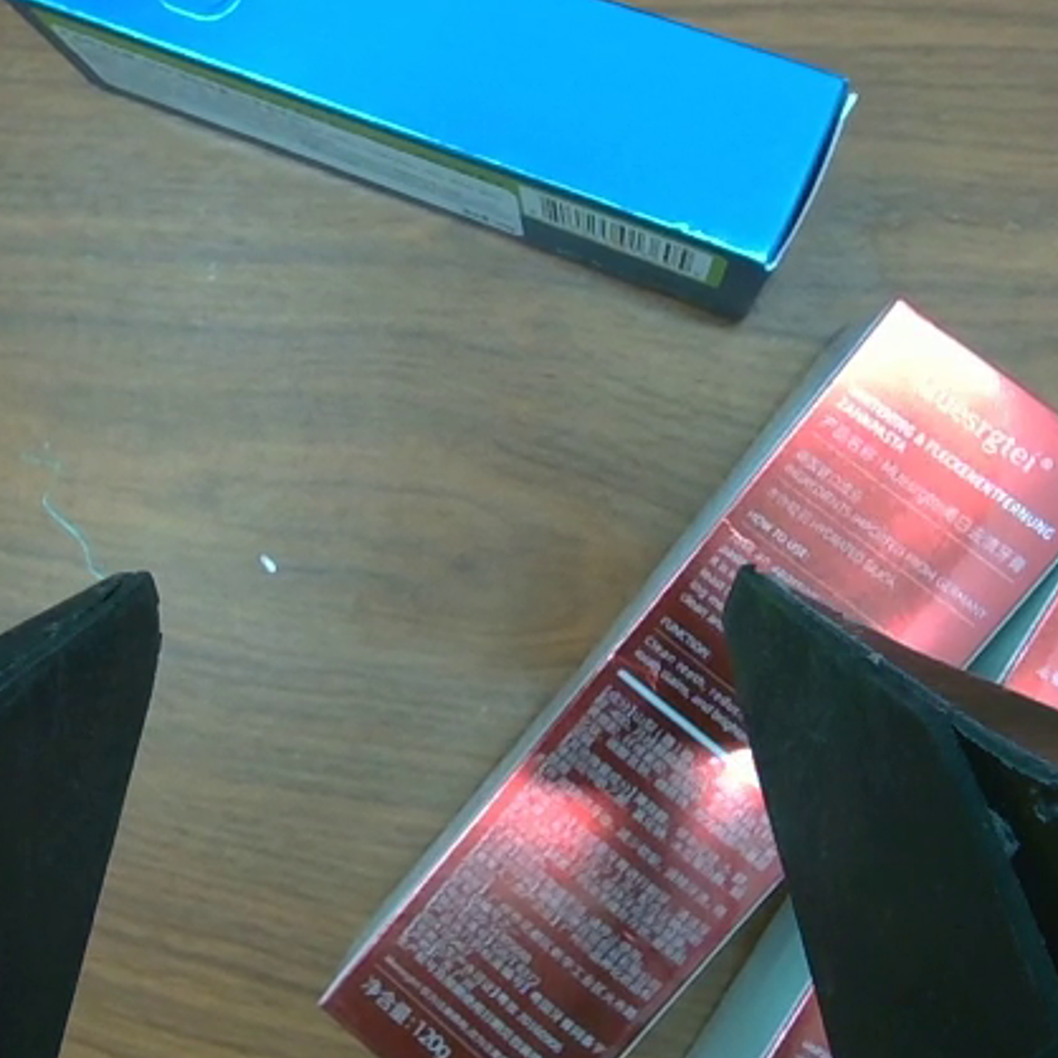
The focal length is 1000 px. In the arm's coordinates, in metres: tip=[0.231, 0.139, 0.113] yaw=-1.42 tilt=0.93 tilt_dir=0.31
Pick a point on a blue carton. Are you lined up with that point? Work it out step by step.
Blue carton: pixel (656, 153)
Going straight down, the gripper lands at: (524, 561)
Offset right in the image ≈ 0.033 m
Offset up in the image ≈ 0.083 m
Image right, in the arm's axes = (cos(yaw), sin(yaw)) = (cos(-1.42), sin(-1.42)) = (0.150, -0.989)
Image up, in the arm's axes = (-sin(yaw), cos(yaw)) = (0.989, 0.150)
Move = offset right × image right + offset up × image up = 0.033 × (0.150, -0.989) + 0.083 × (0.989, 0.150) = (0.087, -0.020) m
Target = tip + move = (0.231, 0.139) + (0.087, -0.020) = (0.318, 0.119) m
Distance to move = √(0.087² + (-0.020)²) = 0.089 m
Lined up (within 0.02 m)? 0.089 ≥ 0.02, so no
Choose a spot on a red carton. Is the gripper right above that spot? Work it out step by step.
Red carton: pixel (914, 489)
Going straight down, the gripper lands at: (524, 561)
Offset right in the image ≈ 0.082 m
Offset up in the image ≈ 0.017 m
Image right, in the arm's axes = (cos(yaw), sin(yaw)) = (cos(-1.42), sin(-1.42)) = (0.150, -0.989)
Image up, in the arm's axes = (-sin(yaw), cos(yaw)) = (0.989, 0.150)
Move = offset right × image right + offset up × image up = 0.082 × (0.150, -0.989) + 0.017 × (0.989, 0.150) = (0.029, -0.079) m
Target = tip + move = (0.231, 0.139) + (0.029, -0.079) = (0.260, 0.060) m
Distance to move = √(0.029² + (-0.079)²) = 0.084 m
Lined up (within 0.02 m)? 0.084 ≥ 0.02, so no
